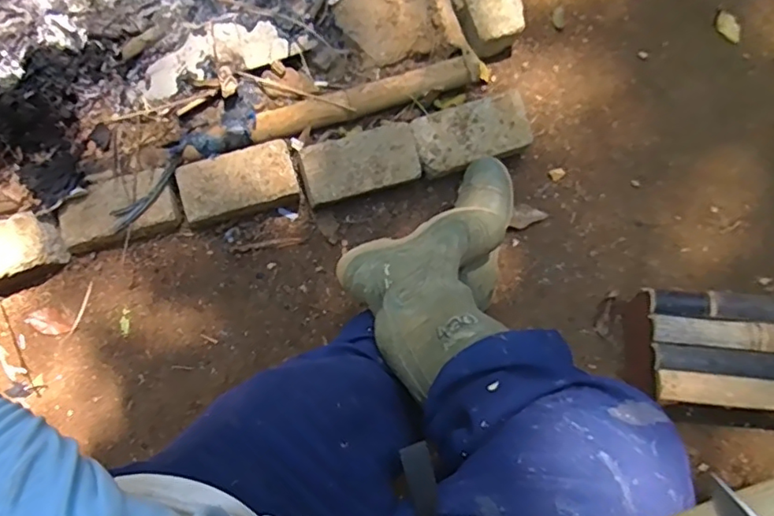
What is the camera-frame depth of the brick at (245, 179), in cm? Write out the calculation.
Edge pixels: (180, 200), (295, 168)
True span parallel to the image plane ≈ 22.2 cm
Span in pixels = √((295 − 180)² + (200 − 168)²) = 119 px
Focal length ≈ 550 px
Depth = focal length × true span / span in pixels = 550 × 22.2 / 119 = 102.6 cm
